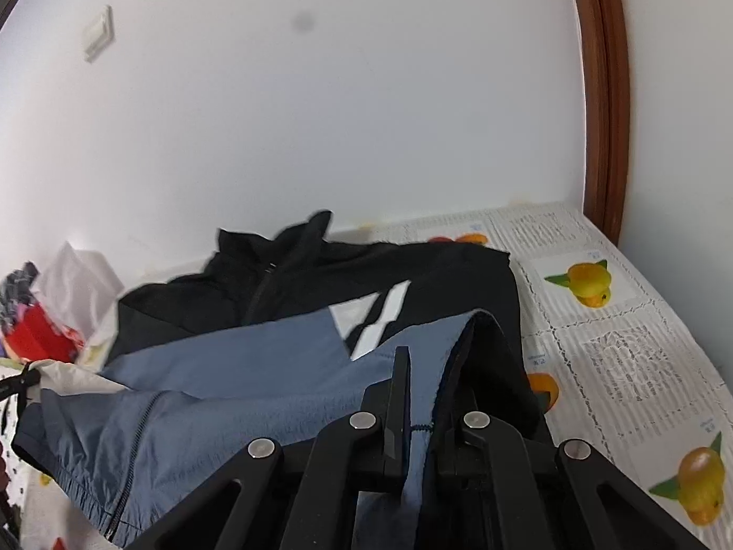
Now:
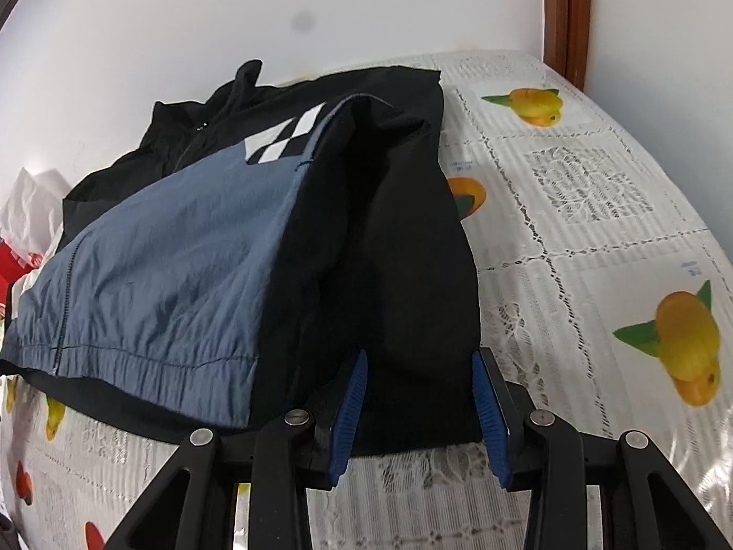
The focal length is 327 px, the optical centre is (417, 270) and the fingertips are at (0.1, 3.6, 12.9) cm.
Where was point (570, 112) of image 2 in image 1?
[617, 286]
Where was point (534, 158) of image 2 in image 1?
[592, 346]
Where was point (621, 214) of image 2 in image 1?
[658, 390]
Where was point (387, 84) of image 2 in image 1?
[464, 267]
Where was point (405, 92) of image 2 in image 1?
[482, 278]
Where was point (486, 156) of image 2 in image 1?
[554, 348]
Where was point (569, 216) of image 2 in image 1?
[619, 401]
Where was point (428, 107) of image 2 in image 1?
[505, 299]
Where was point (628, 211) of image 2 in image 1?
[663, 386]
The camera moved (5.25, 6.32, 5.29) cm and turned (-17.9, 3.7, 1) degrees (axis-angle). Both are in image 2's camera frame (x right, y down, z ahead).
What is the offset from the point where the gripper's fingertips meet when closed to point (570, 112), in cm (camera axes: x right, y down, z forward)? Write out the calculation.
In image 1: (617, 286)
Lens distortion: too large to triangulate
Estimated depth ≈ 25.3 cm
Right of the camera ≈ 14.2 cm
Down from the camera ≈ -14.7 cm
Offset = (right, down, depth) - fingertips = (14.2, -14.7, 25.3) - (0.1, 3.6, 12.9) = (14.1, -18.3, 12.4) cm
Would the fingertips close on that exact spot? no
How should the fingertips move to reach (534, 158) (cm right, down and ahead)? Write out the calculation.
In image 1: (592, 346)
Lens distortion: too large to triangulate
Estimated depth ≈ 21.4 cm
Right of the camera ≈ 8.4 cm
Down from the camera ≈ -8.1 cm
Offset = (right, down, depth) - fingertips = (8.4, -8.1, 21.4) - (0.1, 3.6, 12.9) = (8.3, -11.7, 8.5) cm
Would the fingertips close on that exact spot? no
